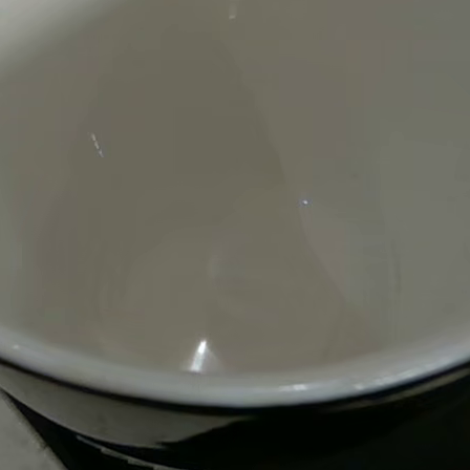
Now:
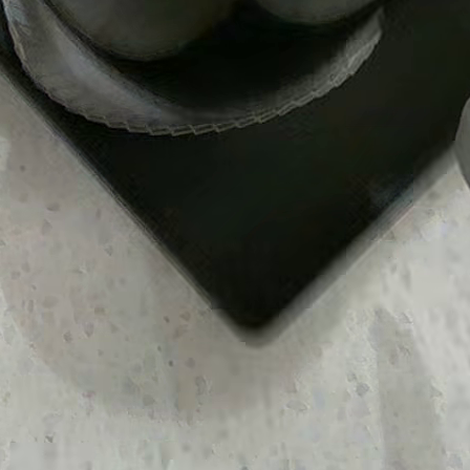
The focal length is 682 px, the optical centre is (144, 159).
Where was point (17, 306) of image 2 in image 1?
out of view
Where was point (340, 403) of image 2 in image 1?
out of view
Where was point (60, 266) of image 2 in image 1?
out of view
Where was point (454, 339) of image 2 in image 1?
out of view
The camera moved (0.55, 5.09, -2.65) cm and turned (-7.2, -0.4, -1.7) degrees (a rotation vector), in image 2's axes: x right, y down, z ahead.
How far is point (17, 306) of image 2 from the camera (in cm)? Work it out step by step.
In image 1: out of view, so can't triangulate
Depth by eye ≈ 17.0 cm
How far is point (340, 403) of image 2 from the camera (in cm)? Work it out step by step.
In image 1: out of view, so can't triangulate
Depth by eye ≈ 16.0 cm
